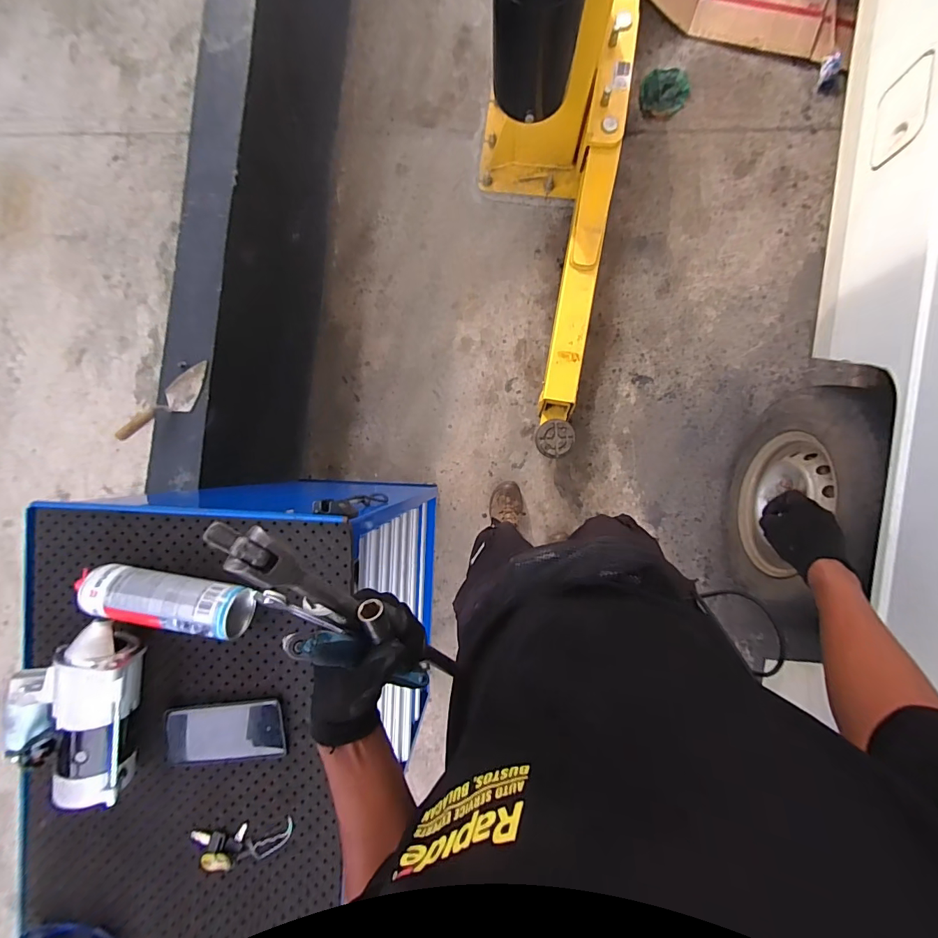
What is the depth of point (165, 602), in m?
0.528
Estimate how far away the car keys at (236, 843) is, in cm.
59.2
